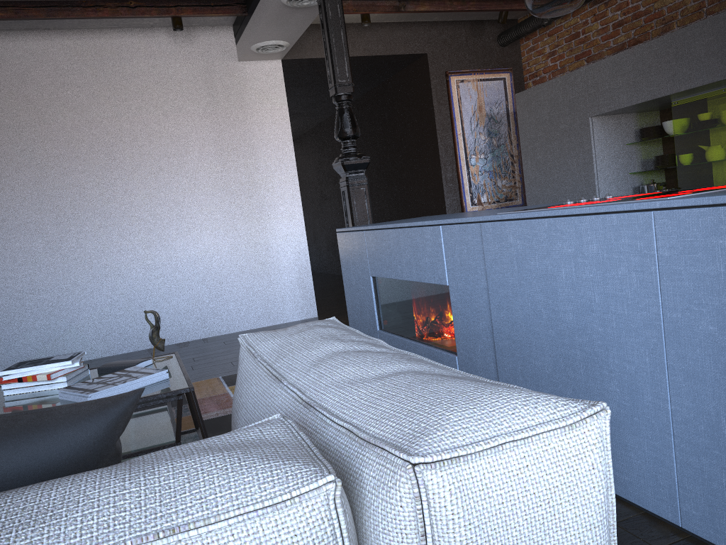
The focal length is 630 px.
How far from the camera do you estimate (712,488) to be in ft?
4.86

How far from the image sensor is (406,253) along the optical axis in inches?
114

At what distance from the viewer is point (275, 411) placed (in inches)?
42.1

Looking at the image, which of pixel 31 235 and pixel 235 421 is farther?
pixel 31 235

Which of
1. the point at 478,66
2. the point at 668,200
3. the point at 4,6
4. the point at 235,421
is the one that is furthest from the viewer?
the point at 478,66

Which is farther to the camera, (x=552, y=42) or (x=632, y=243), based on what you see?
(x=552, y=42)

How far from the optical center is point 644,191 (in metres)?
4.92

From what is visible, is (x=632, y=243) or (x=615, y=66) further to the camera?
(x=615, y=66)

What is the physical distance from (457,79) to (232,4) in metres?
2.44

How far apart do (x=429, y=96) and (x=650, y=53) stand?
252 centimetres

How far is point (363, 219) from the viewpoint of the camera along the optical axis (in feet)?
13.4

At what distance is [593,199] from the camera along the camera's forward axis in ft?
7.62

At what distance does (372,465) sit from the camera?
71cm

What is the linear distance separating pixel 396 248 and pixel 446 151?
12.1 ft

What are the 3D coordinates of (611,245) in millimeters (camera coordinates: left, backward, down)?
(-657, -1663, -83)

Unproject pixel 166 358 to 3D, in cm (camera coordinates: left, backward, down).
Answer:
(84, -268, 35)

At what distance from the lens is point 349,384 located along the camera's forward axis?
953 millimetres

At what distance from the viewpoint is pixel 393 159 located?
7.46m

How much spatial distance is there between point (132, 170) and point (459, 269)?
12.7ft

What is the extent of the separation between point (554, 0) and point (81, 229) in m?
4.47

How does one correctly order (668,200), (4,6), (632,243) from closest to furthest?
(668,200) → (632,243) → (4,6)

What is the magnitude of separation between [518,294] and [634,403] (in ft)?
1.80

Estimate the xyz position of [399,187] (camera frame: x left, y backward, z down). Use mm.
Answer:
(-432, -7441, -1051)
